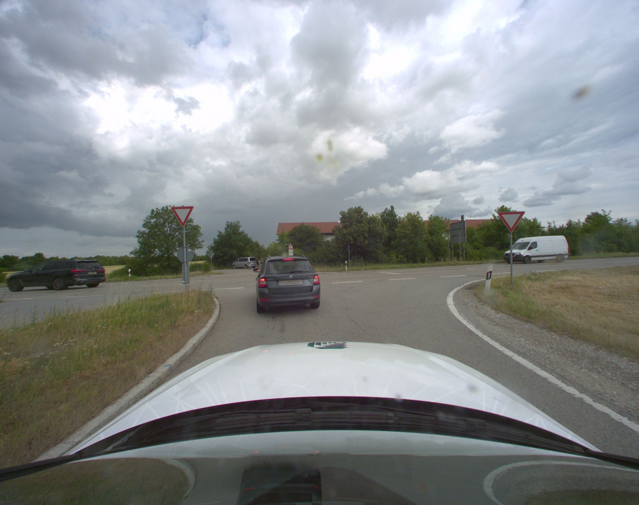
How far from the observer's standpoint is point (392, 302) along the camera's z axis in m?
7.05

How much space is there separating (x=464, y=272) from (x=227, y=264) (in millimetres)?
41636

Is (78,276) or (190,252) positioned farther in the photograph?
(190,252)

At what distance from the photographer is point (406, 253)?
32645mm

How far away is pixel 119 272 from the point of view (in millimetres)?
28553

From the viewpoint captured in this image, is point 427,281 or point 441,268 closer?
point 427,281

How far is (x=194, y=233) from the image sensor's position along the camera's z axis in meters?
31.0

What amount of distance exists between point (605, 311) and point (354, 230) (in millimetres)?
26271

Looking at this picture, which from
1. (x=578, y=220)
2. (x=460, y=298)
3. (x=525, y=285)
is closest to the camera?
(x=460, y=298)

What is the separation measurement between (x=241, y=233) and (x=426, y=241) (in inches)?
1315

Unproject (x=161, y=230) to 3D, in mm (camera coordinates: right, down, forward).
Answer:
(-20240, -2588, 29854)

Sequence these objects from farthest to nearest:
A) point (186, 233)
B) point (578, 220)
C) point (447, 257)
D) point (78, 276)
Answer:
point (578, 220) → point (447, 257) → point (186, 233) → point (78, 276)

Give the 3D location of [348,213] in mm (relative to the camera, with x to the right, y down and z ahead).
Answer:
(3428, -5129, 32725)

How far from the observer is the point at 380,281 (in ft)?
38.9

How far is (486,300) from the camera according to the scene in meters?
6.66

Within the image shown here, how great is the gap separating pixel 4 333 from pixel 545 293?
1315 cm

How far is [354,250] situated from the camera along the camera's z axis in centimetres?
3276

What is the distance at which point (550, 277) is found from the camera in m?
10.6

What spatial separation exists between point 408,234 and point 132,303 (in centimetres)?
3257

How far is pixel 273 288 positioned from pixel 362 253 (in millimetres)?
31309

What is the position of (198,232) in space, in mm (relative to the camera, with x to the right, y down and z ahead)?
(-17124, -2534, 32701)

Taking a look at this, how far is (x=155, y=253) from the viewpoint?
28595mm

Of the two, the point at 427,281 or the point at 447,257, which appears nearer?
the point at 427,281
